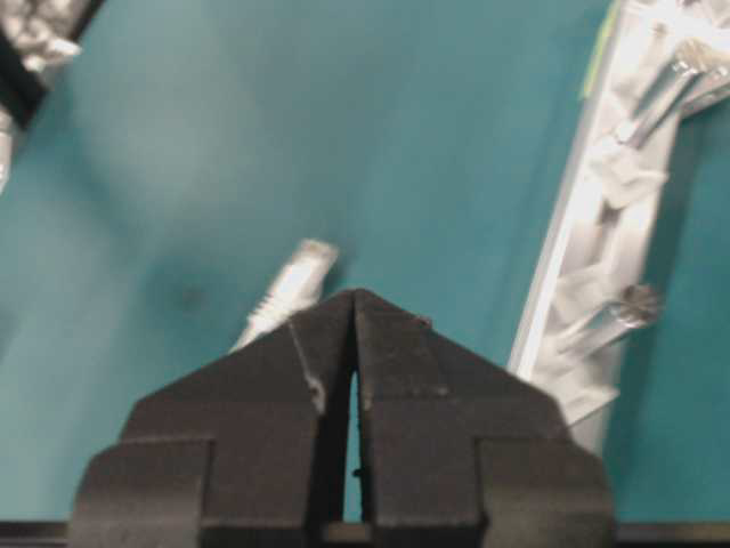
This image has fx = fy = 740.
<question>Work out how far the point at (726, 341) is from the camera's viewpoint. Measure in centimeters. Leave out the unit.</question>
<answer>26.5</answer>
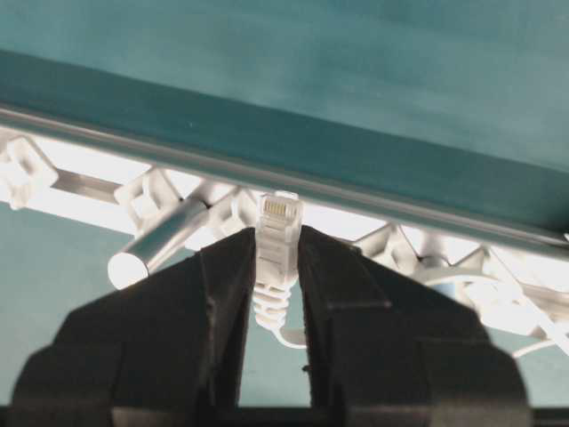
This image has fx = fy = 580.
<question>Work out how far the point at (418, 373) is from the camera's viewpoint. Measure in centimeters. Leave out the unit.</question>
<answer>7.4</answer>
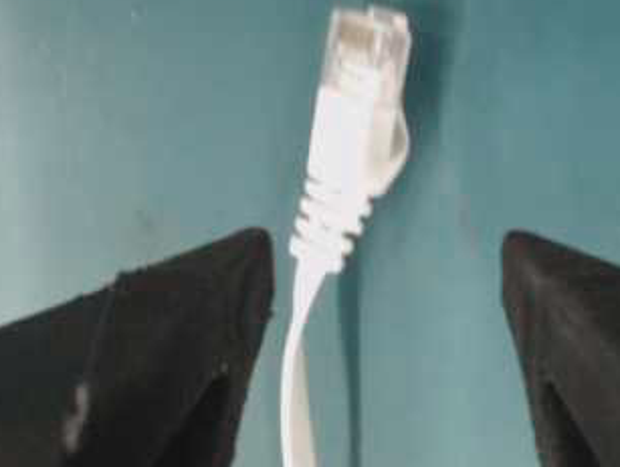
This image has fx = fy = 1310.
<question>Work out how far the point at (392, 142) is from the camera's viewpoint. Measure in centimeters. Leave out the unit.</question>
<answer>18.9</answer>
